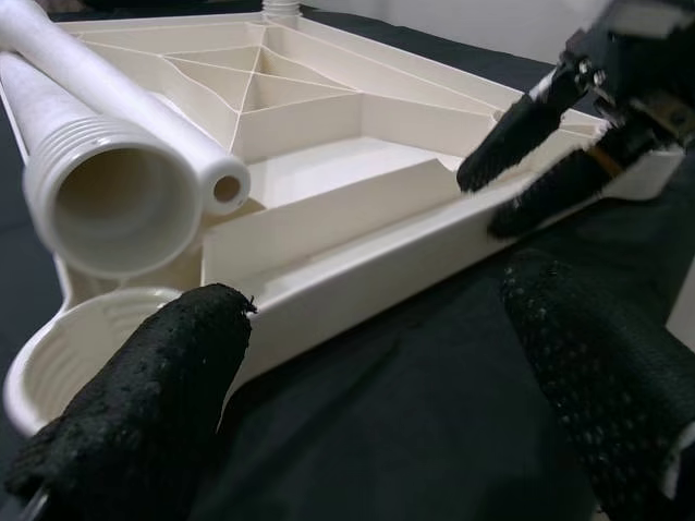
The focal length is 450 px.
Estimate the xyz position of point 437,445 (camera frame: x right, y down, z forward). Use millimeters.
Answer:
(31, 63, 151)

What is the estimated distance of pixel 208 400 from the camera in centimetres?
7.6

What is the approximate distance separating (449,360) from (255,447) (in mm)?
84

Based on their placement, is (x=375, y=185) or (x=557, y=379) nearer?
(x=557, y=379)

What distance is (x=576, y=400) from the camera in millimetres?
73

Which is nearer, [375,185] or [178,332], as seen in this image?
[178,332]

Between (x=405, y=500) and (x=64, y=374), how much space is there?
10.8 cm

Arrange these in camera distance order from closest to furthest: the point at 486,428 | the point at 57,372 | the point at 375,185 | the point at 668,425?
the point at 668,425
the point at 57,372
the point at 486,428
the point at 375,185

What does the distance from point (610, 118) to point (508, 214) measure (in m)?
0.062

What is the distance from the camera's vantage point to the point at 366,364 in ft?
0.585

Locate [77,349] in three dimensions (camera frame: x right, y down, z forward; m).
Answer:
(-0.083, 0.027, 0.135)

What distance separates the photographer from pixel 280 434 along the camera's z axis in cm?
15.2

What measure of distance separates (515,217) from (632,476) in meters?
0.178

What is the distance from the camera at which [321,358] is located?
0.588ft

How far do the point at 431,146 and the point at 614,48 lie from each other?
0.167 m

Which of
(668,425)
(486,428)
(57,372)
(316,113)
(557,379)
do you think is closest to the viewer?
(668,425)

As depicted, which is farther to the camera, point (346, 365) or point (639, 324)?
point (346, 365)

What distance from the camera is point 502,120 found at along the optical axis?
22.7cm

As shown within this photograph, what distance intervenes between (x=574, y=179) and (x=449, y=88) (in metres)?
0.175

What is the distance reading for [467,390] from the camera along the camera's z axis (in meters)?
0.171

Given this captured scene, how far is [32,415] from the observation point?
0.105 meters

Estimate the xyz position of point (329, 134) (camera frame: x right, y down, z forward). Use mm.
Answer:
(-14, -96, 337)

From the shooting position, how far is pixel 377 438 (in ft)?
0.501
